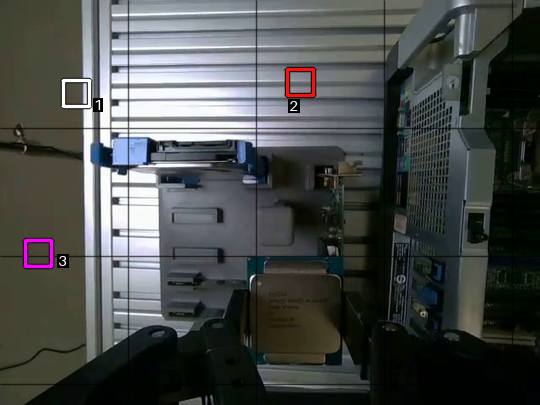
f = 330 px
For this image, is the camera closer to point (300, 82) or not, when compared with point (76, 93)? yes
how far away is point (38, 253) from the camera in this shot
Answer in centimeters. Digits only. 132.6
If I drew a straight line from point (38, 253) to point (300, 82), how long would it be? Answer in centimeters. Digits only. 139.6
